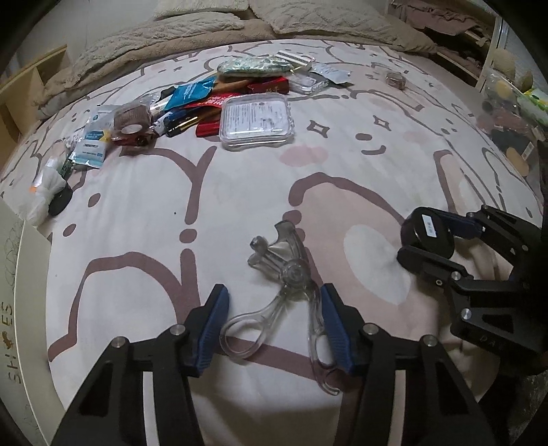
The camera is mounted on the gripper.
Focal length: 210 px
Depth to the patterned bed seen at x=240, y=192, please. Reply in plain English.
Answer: About 164 mm from the camera.
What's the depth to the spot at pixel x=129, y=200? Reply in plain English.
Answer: The depth is 166 mm.
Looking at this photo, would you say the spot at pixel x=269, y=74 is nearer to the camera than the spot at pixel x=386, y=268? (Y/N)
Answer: N.
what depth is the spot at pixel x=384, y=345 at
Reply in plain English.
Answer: Roughly 63 mm.
